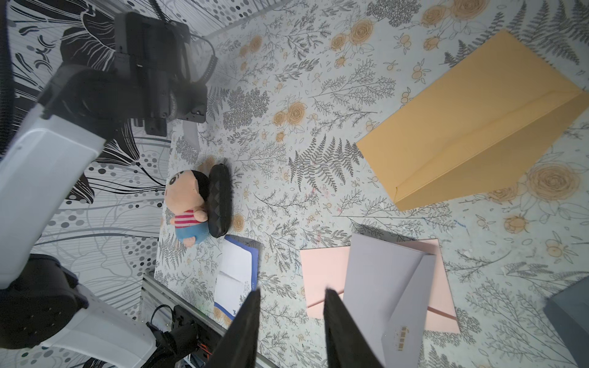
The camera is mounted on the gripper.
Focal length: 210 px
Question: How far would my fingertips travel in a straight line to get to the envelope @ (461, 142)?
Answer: 307 mm

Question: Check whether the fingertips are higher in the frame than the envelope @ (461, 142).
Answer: no

